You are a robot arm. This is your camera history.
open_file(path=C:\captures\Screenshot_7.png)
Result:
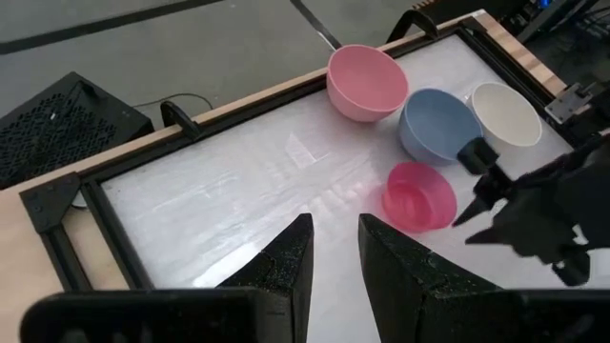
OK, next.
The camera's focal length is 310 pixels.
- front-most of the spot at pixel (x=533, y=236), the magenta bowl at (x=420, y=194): the spot at pixel (x=533, y=236)
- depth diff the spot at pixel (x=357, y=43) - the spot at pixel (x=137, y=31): 18 in
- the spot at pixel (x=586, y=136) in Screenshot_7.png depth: 28 in
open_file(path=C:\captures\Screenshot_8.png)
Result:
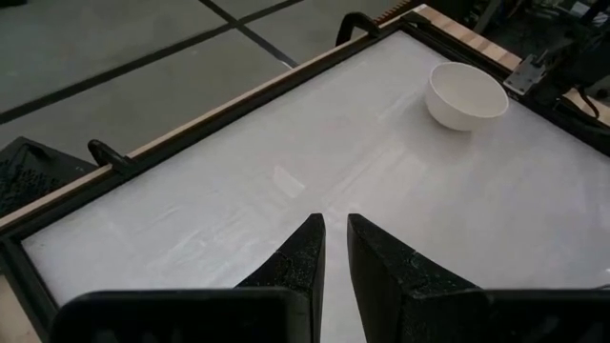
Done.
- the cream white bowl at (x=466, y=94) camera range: 25 in
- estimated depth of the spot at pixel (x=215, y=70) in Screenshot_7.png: 68 in
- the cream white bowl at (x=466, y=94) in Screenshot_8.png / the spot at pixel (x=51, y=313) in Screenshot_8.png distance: 30 in
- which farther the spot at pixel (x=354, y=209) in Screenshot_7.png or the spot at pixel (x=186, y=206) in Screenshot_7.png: the spot at pixel (x=354, y=209) in Screenshot_7.png
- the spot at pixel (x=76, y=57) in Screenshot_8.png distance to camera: 72 in
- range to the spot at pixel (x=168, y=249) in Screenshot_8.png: 16 in
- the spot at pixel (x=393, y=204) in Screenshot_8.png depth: 19 in
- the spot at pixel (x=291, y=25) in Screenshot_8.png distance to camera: 97 in
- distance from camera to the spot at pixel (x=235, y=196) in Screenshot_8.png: 18 in
